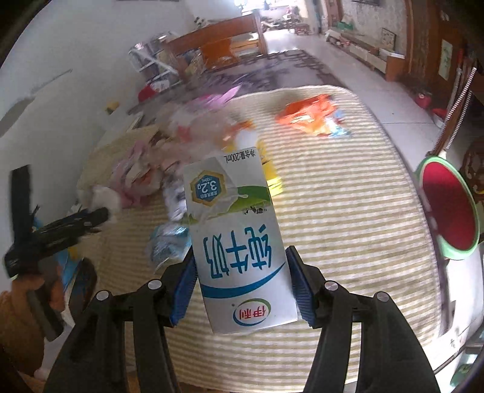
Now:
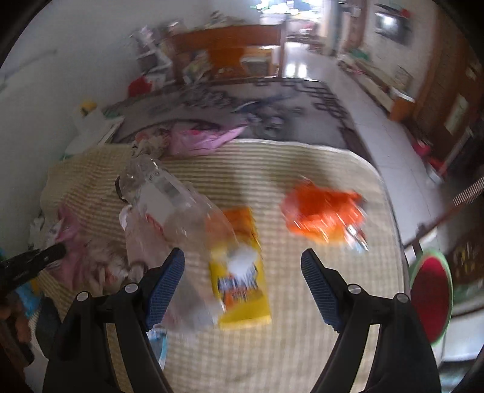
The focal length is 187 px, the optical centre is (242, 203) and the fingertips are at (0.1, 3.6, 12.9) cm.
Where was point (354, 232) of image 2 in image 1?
[332, 120]
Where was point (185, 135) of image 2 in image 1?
[197, 101]
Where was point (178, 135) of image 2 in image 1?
[192, 101]
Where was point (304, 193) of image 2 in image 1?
[289, 107]
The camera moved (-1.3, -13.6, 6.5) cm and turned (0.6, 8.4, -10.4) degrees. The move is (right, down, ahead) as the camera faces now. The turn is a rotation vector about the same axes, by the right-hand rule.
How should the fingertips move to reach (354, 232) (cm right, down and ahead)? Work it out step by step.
In image 1: (332, 120)
Lens distortion: too large to triangulate
Depth by eye ≈ 19.1 cm
Right of the camera ≈ 13.4 cm
Down from the camera ≈ 3.4 cm
From the fingertips = (right, down, depth) - fingertips = (13.4, 3.4, 19.1) - (0.1, 3.6, 12.9) = (13.3, -0.2, 6.2) cm
Would closing now pinch that exact spot? no
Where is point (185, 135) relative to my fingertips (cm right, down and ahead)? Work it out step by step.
In image 1: (197, 101)
Lens distortion: too large to triangulate
Depth by eye ≈ 29.6 cm
Right of the camera ≈ -9.8 cm
Down from the camera ≈ -11.7 cm
From the fingertips = (right, down, depth) - fingertips = (-9.8, -11.7, 29.6) - (0.1, 3.6, 12.9) = (-9.9, -15.3, 16.7) cm
Would closing now pinch that exact spot? no
